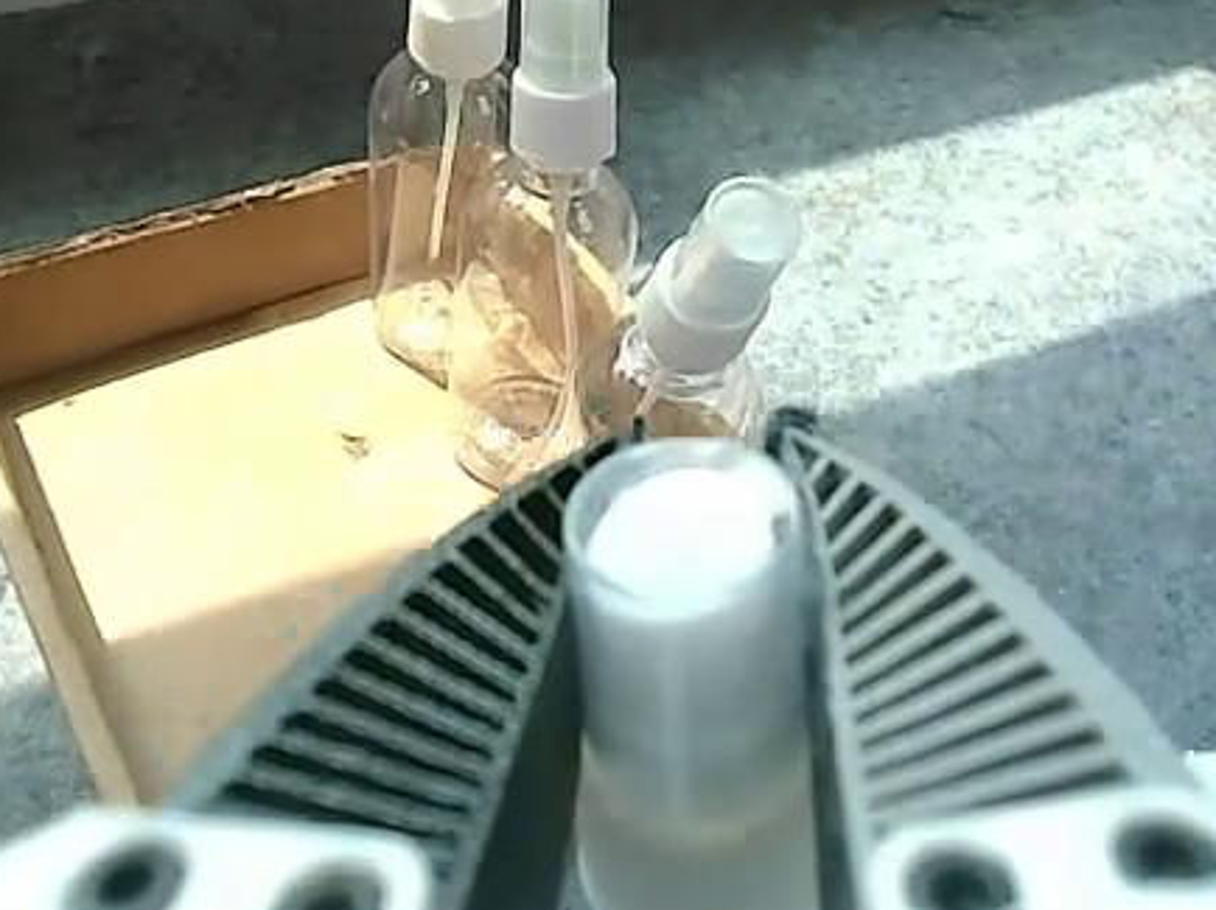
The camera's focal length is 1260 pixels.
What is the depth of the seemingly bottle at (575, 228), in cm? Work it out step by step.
Actual size ≈ 4.2 cm
Edge pixels: (470, 204), (636, 243)
Size in pixels = √((636 − 470)² + (243 − 204)²) = 171 px
Distance from the camera = focal length × actual size / size in pixels = 1260 × 4.2 / 171 = 30.9 cm
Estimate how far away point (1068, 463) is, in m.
0.378
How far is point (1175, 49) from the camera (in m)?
0.559
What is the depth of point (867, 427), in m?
0.373
